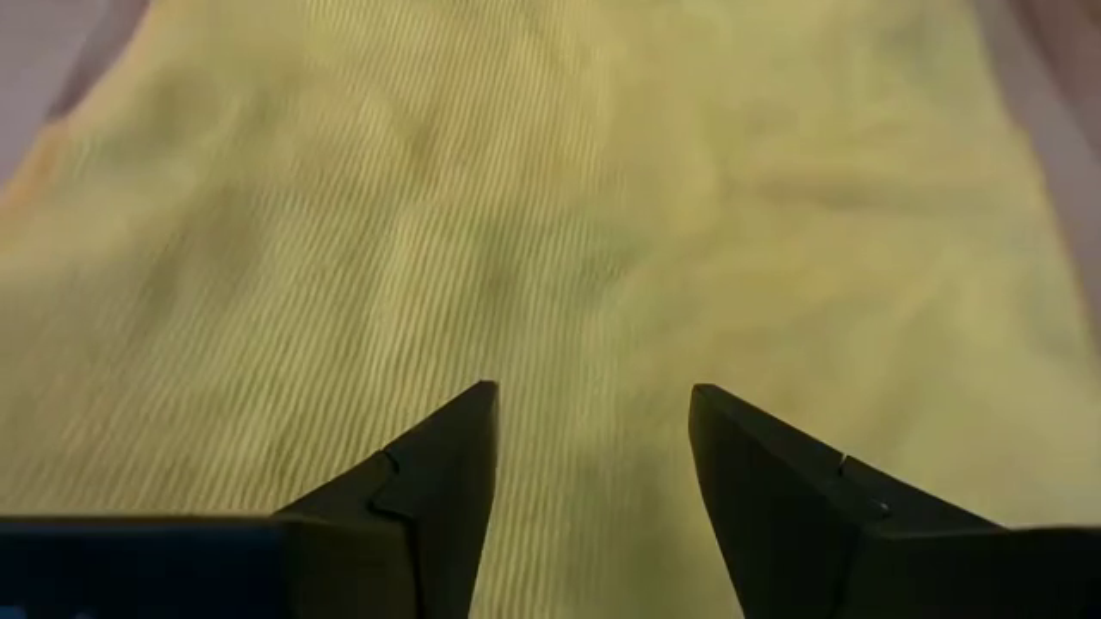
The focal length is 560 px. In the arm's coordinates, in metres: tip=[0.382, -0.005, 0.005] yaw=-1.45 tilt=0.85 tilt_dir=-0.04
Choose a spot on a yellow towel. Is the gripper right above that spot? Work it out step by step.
Yellow towel: at (602, 203)
Where the gripper would land: (588, 435)
Error right in the image: about 0.004 m
Error up in the image: about 0.062 m
Image right, in the arm's axes = (cos(yaw), sin(yaw)) = (cos(-1.45), sin(-1.45)) = (0.121, -0.993)
Image up, in the arm's axes = (-sin(yaw), cos(yaw)) = (0.993, 0.121)
Move = error right * image right + error up * image up = 0.004 * (0.121, -0.993) + 0.062 * (0.993, 0.121) = (0.062, 0.004) m
New position = tip + move = (0.382, -0.005) + (0.062, 0.004) = (0.444, -0.001) m
Length of the move = sqrt(0.062^2 + 0.004^2) = 0.062 m
Lined up (within 0.02 m)? 0.062 >= 0.02, so no
